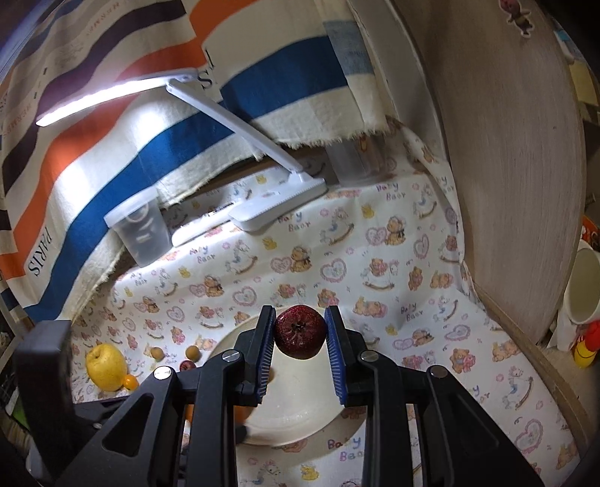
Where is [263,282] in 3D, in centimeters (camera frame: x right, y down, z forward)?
(-5.2, 4.2, 31.9)

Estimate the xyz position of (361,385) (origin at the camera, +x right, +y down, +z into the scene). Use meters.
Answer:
(0.022, 0.046, 0.069)

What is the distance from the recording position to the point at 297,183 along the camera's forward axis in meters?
0.31

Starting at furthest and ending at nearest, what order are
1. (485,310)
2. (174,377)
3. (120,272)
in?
(120,272) > (485,310) > (174,377)

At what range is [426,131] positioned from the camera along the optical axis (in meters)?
0.26

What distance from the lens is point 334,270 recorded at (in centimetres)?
31.5

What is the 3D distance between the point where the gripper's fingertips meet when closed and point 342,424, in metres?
0.14

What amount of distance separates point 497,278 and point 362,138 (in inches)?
9.84

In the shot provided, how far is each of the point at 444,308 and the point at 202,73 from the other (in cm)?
52.7

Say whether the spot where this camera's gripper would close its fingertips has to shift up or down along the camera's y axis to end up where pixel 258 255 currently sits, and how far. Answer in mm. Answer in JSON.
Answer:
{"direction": "up", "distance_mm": 32}

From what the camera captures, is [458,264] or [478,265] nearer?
[478,265]

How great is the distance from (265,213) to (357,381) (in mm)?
230

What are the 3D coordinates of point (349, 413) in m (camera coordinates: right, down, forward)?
(0.047, 0.154, 0.177)

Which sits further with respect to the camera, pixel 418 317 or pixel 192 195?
pixel 192 195

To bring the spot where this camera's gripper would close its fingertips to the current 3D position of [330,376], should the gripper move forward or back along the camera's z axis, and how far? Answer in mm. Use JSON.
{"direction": "forward", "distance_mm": 90}

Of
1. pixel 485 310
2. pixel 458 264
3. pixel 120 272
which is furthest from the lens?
pixel 120 272

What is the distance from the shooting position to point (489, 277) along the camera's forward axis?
0.23 metres

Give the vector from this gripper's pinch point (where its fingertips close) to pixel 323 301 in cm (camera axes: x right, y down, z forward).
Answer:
(3.2, 3.4, 19.9)

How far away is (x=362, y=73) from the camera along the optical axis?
0.16 m

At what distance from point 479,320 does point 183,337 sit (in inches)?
17.79

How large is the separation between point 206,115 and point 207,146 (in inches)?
2.16

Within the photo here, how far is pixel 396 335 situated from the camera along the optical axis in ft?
0.90

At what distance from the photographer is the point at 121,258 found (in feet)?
1.10

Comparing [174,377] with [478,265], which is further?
[478,265]

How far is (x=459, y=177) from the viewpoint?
240mm

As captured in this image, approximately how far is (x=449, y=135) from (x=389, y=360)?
0.29 m

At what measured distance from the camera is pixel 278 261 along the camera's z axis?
30.6 centimetres
